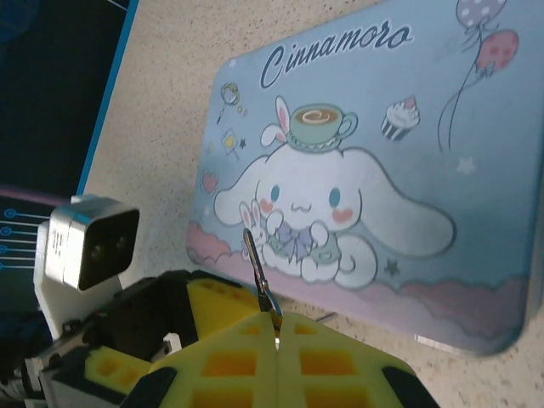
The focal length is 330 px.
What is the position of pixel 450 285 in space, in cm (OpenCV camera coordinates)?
(5.6, 2.4, 10.4)

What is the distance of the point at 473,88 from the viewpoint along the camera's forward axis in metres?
0.107

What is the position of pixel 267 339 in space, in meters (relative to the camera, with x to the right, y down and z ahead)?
(-0.001, 0.030, 0.074)

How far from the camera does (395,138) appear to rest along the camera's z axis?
12.3cm

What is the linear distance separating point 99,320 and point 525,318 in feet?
0.651

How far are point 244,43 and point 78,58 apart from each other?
43.9 cm

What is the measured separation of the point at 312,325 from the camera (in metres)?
0.082

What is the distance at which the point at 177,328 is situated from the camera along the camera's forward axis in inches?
9.32

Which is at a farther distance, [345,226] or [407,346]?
[407,346]

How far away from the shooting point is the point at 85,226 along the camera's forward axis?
165 millimetres

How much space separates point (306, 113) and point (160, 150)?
0.308 m

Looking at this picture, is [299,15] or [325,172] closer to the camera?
[325,172]

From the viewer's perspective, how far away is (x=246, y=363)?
72 mm

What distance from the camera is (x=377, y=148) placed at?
12.8cm

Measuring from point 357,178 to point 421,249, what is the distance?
1.44 inches

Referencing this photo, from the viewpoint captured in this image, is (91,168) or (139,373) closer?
(139,373)

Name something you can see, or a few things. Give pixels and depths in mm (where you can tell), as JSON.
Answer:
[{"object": "key", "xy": [258, 270]}, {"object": "tin", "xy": [408, 127], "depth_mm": 120}]

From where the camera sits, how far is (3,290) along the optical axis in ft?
2.133
